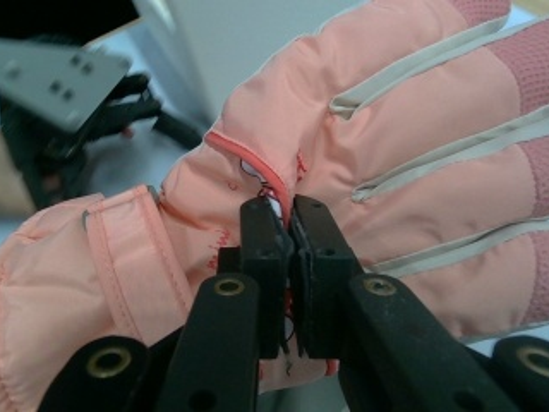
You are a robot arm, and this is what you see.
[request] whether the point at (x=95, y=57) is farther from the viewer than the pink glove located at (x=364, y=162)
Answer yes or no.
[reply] yes
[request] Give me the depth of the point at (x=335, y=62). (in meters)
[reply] It's 0.136 m away.
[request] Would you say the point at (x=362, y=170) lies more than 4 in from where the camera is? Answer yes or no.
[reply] yes
